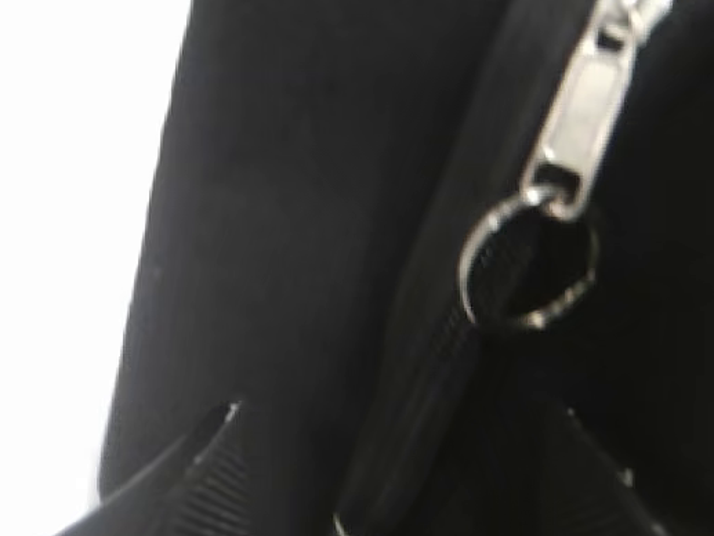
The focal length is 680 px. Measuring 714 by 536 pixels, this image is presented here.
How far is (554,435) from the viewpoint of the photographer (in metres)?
0.11

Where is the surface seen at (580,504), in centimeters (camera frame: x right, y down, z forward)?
(3.2, 3.4, 9.7)

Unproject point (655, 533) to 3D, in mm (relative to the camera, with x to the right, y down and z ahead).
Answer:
(34, 31, 77)

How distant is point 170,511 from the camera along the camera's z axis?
0.267ft

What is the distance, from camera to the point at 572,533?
0.327ft

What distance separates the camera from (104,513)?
0.266 feet

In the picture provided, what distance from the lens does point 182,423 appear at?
0.16 metres

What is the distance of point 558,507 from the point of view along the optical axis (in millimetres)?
106

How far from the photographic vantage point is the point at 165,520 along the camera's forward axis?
7.9 cm

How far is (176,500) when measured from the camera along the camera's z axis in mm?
84

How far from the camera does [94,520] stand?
0.262ft
